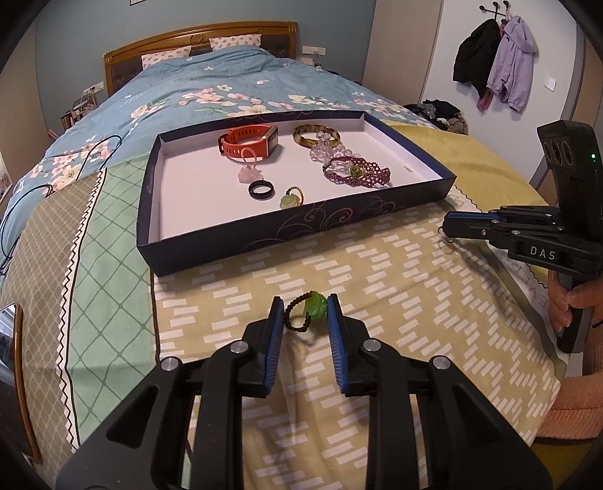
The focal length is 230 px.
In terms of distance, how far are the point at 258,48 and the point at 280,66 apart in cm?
37.3

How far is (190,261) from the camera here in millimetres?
140

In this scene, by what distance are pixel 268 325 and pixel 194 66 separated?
1.85 m

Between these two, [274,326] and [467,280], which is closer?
[274,326]

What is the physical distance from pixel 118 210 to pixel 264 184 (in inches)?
5.95

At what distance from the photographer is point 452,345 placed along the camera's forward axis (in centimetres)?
12.3

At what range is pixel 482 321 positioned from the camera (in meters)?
0.13

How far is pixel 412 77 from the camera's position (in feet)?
5.09

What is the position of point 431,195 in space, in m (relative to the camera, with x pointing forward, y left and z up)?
(0.212, -0.133, 0.050)

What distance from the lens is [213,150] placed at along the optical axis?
0.814 ft

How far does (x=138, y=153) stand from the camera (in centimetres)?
34.8

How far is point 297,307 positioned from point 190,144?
23.5 centimetres

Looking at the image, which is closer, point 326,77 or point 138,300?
point 138,300

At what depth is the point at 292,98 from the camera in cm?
75.1

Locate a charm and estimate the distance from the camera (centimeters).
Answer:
(316, 306), 12.3 centimeters

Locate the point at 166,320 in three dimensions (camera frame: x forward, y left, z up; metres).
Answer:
(0.118, 0.084, -0.048)

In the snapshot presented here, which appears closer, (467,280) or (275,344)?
(275,344)

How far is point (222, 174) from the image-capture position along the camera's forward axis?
21.5cm
